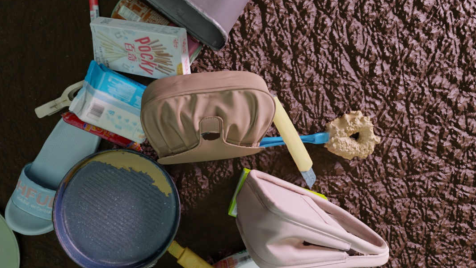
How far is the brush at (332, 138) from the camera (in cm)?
70.5
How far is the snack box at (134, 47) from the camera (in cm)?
64.5
